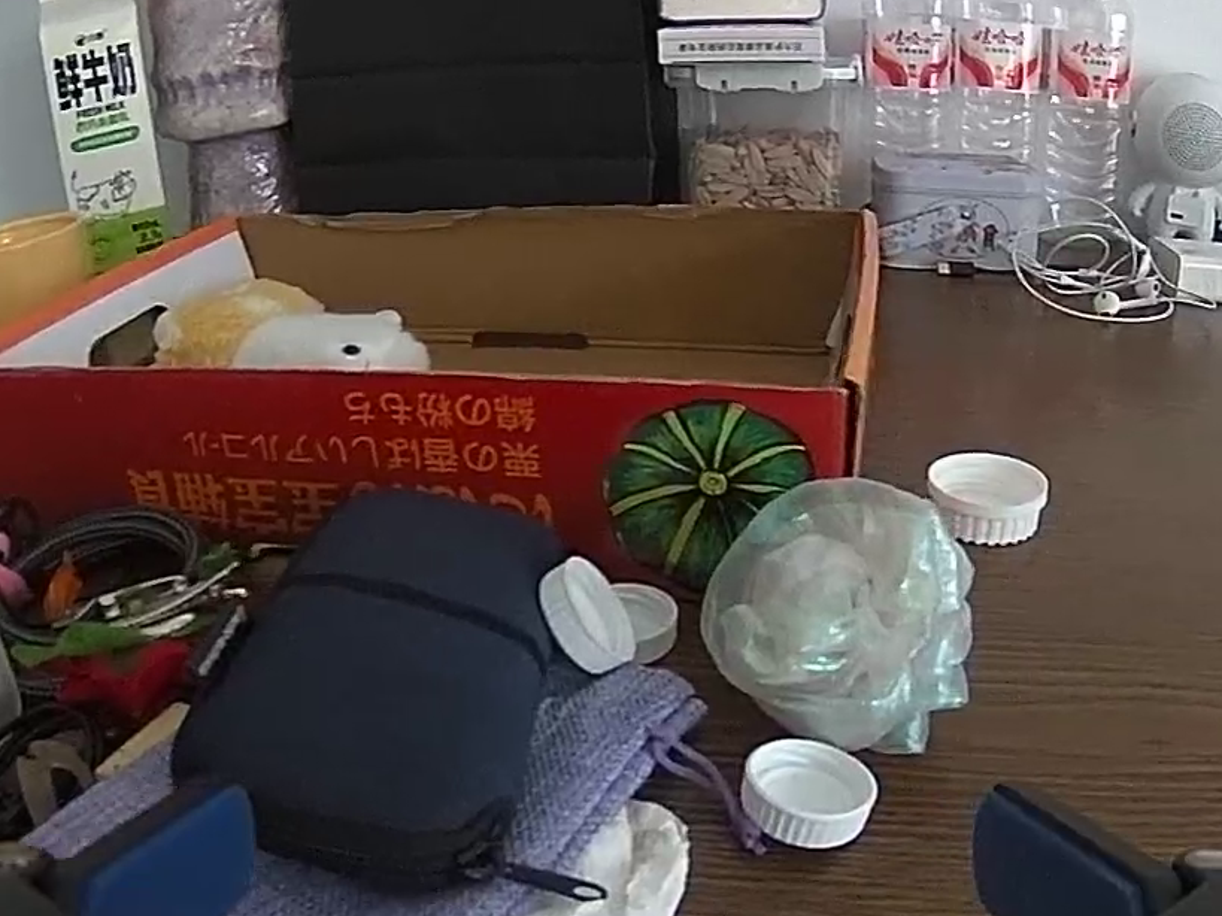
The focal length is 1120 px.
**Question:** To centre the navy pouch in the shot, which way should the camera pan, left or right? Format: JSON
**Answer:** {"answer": "left"}

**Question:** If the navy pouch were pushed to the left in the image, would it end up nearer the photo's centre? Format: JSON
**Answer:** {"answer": "no"}

